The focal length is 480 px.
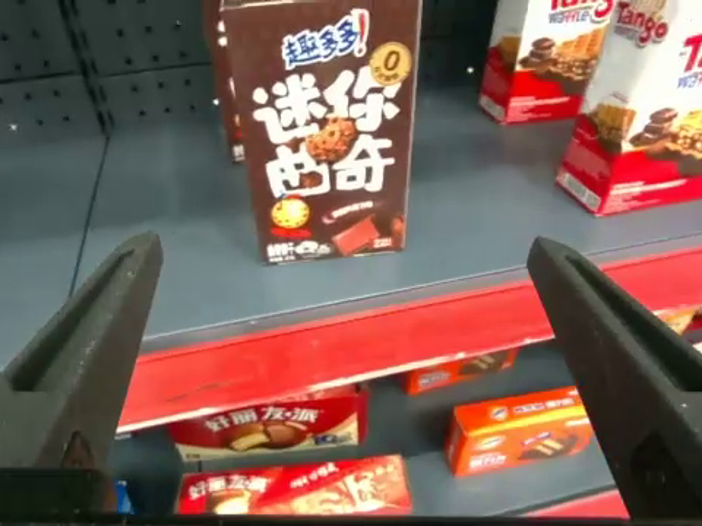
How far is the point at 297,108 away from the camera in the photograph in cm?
23.7

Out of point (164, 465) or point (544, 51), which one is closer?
point (544, 51)

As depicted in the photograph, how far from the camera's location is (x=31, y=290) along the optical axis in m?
0.284

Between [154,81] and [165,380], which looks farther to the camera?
[154,81]

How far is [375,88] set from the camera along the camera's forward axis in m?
0.236

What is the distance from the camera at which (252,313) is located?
266 millimetres

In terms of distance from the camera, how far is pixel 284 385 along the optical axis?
26.3 centimetres

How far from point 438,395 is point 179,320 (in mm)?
500

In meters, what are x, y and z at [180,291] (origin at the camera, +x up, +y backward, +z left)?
(-0.017, -0.280, 0.103)

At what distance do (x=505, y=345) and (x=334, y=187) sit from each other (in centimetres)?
13.8

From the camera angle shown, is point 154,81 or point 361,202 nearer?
point 361,202

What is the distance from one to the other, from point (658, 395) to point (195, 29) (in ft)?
1.499

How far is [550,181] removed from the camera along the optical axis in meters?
0.366

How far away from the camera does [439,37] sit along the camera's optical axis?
0.490 meters

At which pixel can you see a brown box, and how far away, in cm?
[315, 132], 24.6 cm

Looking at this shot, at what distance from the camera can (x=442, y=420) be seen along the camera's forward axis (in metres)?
0.660

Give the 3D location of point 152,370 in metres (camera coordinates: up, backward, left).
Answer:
(-0.058, -0.247, 0.106)

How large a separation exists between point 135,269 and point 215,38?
0.298 m
